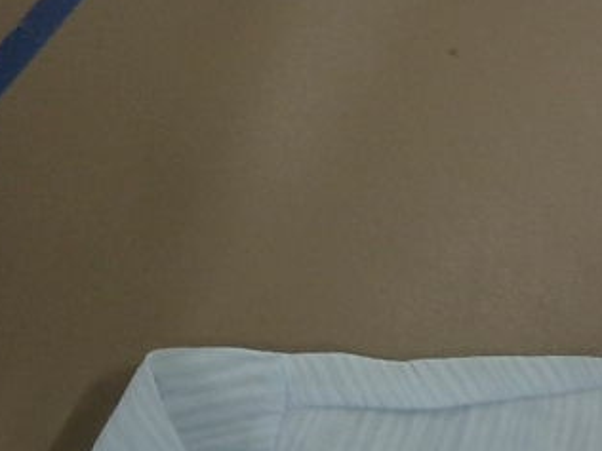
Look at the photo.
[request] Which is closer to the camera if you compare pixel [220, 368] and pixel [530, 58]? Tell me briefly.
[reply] I'd say pixel [220, 368].
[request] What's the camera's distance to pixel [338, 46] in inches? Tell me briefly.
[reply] It's about 12.5 inches away.
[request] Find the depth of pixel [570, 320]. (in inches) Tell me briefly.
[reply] It's roughly 12.3 inches from the lens.
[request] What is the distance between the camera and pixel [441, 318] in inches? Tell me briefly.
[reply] Around 11.5 inches.
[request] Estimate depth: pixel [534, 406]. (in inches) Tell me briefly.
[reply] It's about 11.6 inches away.
